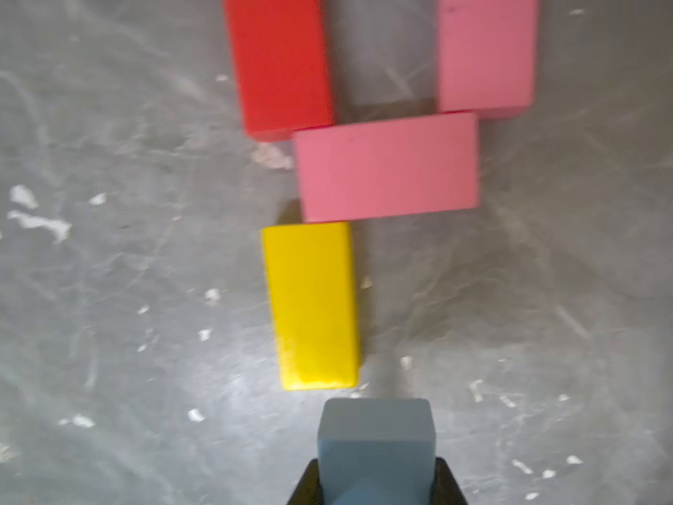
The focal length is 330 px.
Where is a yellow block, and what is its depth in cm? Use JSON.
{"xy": [311, 305], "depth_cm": 12.3}
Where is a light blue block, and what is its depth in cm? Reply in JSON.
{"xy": [376, 431], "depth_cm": 7.9}
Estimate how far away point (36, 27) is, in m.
0.118
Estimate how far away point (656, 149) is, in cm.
12.1
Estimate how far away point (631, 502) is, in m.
0.156
